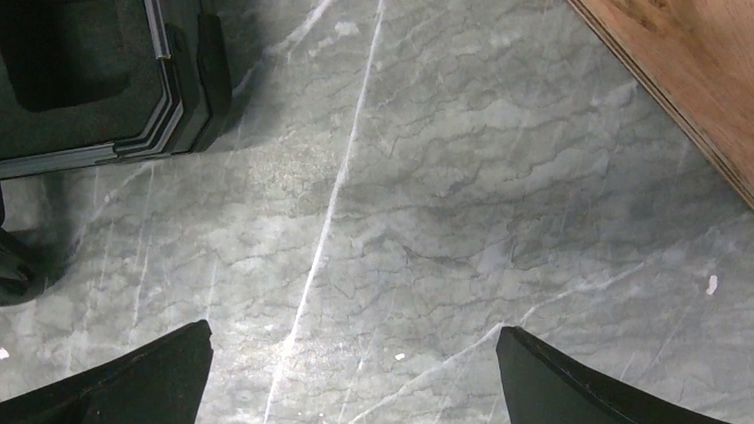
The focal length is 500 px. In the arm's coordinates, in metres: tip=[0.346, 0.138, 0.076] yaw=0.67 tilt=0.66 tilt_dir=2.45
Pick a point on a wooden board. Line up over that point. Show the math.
Wooden board: pixel (737, 62)
Going straight down, the gripper lands at: (383, 280)
Offset right in the picture: about 0.122 m
Offset up in the picture: about 0.083 m
Picture right, in the arm's axes = (cos(yaw), sin(yaw)) = (cos(0.67), sin(0.67)) = (0.784, 0.621)
Picture up, in the arm's axes = (-sin(yaw), cos(yaw)) = (-0.621, 0.784)
Move = offset right * picture right + offset up * picture up = 0.122 * (0.784, 0.621) + 0.083 * (-0.621, 0.784) = (0.044, 0.141) m
Goal = tip + move = (0.346, 0.138) + (0.044, 0.141) = (0.390, 0.279) m
Distance to move = sqrt(0.044^2 + 0.141^2) = 0.148 m
Lined up already (within 0.02 m)? 0.148 >= 0.02, so no
